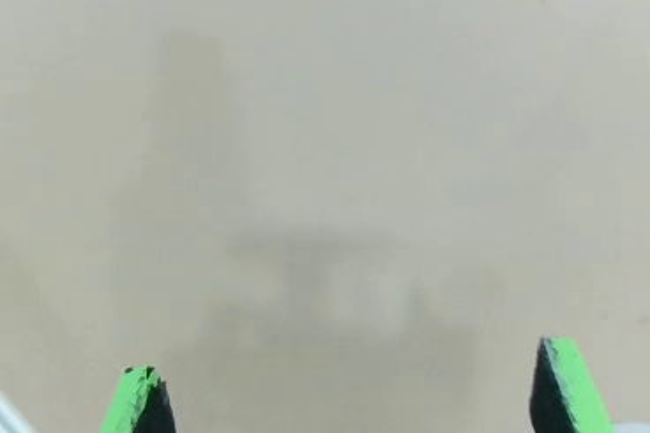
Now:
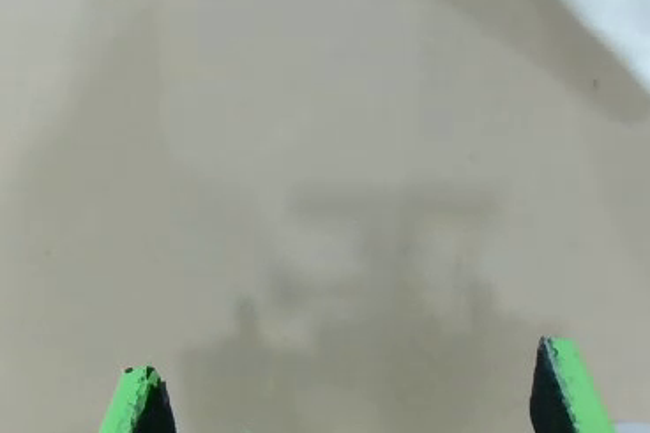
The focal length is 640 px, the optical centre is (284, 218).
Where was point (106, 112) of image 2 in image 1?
[185, 43]
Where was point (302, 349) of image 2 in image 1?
[362, 203]
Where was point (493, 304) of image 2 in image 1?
[496, 157]
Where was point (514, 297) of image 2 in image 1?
[510, 151]
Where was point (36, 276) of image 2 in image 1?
[136, 176]
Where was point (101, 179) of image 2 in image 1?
[187, 94]
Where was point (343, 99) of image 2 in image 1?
[368, 21]
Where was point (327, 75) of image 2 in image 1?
[354, 5]
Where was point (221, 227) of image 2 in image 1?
[289, 119]
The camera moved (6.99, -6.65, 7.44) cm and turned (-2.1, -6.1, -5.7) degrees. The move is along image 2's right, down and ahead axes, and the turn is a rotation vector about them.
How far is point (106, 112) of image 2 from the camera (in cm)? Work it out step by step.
In image 1: (185, 43)
Lens distortion: small
Without the rotation = (185, 43) rotated by (2.1, 6.1, 5.7) degrees = (272, 14)
Parallax in x = 272 - 106 = 166 px
Pixels from centre = 272 - 284 = -12 px
Depth = (focal length * move right - pixels from centre * move ahead) / parallax = (640 * 6.99 - (-12) * 7.44) / 166 = (4473.6 - (-89.28)) / 166 = 4562.88 / 166 = 27.5 cm
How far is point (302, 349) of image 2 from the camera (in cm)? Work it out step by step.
In image 1: (362, 203)
Lens distortion: small
Without the rotation = (362, 203) rotated by (2.1, 6.1, 5.7) degrees = (435, 190)
Parallax in y = 190 - 349 = -159 px
Pixels from centre = 190 - 218 = -28 px
Depth = (focal length * move down - pixels from centre * move ahead) / parallax = (640 * (-6.65) - (-28) * 7.44) / (-159) = (-4256 - (-208.32)) / (-159) = -4047.68 / (-159) = 25.5 cm
